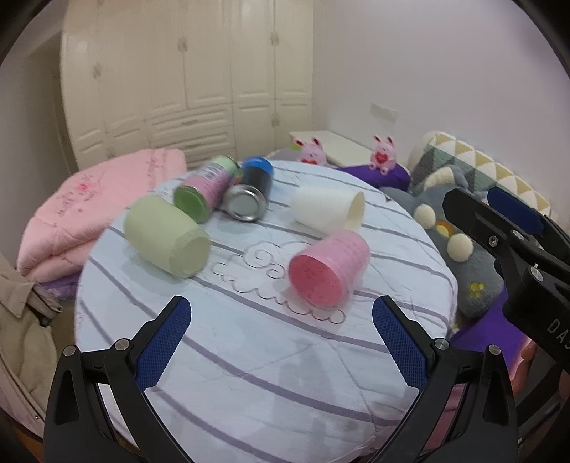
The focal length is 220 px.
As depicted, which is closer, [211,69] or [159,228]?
[159,228]

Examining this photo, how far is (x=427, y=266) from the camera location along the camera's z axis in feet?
0.805

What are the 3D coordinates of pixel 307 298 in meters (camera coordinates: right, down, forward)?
(0.028, 0.066, 0.217)

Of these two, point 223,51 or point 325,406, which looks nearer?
point 325,406

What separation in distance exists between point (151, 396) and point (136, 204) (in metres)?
0.218

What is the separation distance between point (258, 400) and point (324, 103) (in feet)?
6.967

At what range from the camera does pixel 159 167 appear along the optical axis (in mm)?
1049

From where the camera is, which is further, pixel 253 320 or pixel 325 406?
pixel 253 320

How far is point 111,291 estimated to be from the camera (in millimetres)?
212

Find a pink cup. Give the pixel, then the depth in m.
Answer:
(328, 267), 0.183 m

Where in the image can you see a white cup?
(328, 210)

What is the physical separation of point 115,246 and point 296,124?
82.76 inches

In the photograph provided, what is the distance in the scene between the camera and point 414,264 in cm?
24.9

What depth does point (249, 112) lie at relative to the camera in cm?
177.8

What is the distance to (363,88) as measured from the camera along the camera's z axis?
48.65 inches

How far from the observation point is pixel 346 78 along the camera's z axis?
1.343m

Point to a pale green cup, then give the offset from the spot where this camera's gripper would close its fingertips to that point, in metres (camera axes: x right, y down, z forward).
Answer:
(167, 237), offset (-0.119, -0.032, 0.081)

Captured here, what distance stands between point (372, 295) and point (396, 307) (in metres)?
0.139

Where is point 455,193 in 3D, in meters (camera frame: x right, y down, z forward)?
(0.088, -0.021, 0.083)

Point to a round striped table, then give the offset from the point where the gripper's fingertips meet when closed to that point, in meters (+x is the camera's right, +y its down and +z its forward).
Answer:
(249, 356), offset (-0.027, 0.073, 0.040)

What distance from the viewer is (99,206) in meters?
0.677
